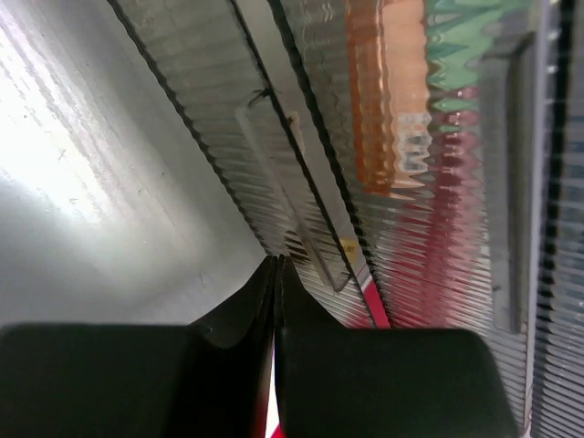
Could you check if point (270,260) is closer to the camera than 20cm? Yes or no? Yes
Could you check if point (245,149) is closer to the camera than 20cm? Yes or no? Yes
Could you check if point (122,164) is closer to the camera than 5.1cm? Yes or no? No
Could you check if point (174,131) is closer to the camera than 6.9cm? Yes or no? No
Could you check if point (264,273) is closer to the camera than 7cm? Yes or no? No
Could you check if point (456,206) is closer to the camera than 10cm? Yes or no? Yes
